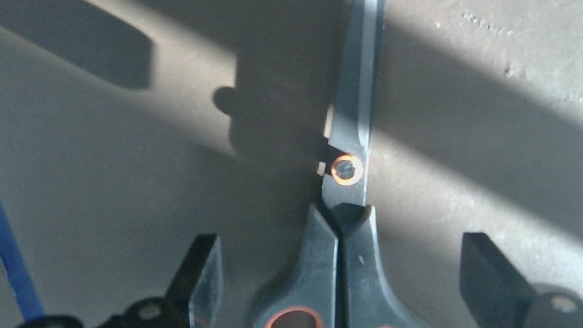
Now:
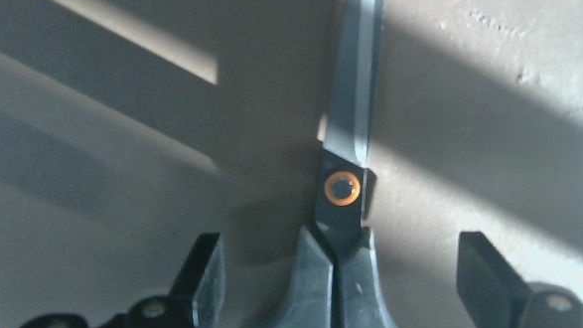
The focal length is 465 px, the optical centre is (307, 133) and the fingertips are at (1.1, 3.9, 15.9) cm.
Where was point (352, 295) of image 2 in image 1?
[354, 266]
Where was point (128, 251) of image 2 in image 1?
[155, 226]
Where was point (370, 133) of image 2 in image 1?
[372, 122]
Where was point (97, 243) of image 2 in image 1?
[128, 218]
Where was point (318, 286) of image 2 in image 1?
[324, 258]
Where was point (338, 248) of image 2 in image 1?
[343, 223]
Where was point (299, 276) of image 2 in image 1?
[308, 248]
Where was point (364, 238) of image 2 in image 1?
[366, 215]
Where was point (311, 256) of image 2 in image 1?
[318, 231]
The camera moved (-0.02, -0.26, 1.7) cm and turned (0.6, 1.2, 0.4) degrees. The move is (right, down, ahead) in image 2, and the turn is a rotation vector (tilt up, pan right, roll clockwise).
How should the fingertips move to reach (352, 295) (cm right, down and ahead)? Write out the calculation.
Match in image 1: (354, 266)
Lens distortion: small
Without the rotation = (354, 266) rotated by (-0.6, -1.2, -0.4) degrees = (345, 271)
Shift in y = 271 - 295 = -24 px
Pixels from centre = 271 - 133 = 138 px
Depth = (focal length * move down - pixels from centre * move ahead) / shift = (465 * (-0.26) - 138 * 1.7) / (-24) = (-120.9 - 234.6) / (-24) = -355.5 / (-24) = 14.8 cm
Right of the camera = (x - centre x) * depth / focal length = (352 - 307) * 14.8 / 465 = 1.4 cm
Down from the camera = (y - centre y) * depth / focal length = (295 - 133) * 14.8 / 465 = 5.2 cm
From the fingertips = (right, down, depth) - fingertips = (1.4, 5.2, 14.8) - (1.1, 3.9, 15.9) = (0.3, 1.3, -1.1) cm
Between the fingers? maybe
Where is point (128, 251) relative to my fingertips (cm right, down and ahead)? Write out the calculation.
Match in image 1: (155, 226)
Lens distortion: small
Without the rotation = (155, 226) rotated by (-0.6, -1.2, -0.4) degrees = (144, 233)
Shift in y = 233 - 251 = -18 px
Pixels from centre = 233 - 133 = 100 px
Depth = (focal length * move down - pixels from centre * move ahead) / shift = (465 * (-0.26) - 100 * 1.7) / (-18) = (-120.9 - 170) / (-18) = -290.9 / (-18) = 16.2 cm
Right of the camera = (x - centre x) * depth / focal length = (128 - 307) * 16.2 / 465 = -6.2 cm
Down from the camera = (y - centre y) * depth / focal length = (251 - 133) * 16.2 / 465 = 4.1 cm
From the fingertips = (right, down, depth) - fingertips = (-6.2, 4.1, 16.2) - (1.1, 3.9, 15.9) = (-7.3, 0.2, 0.3) cm
Between the fingers? no
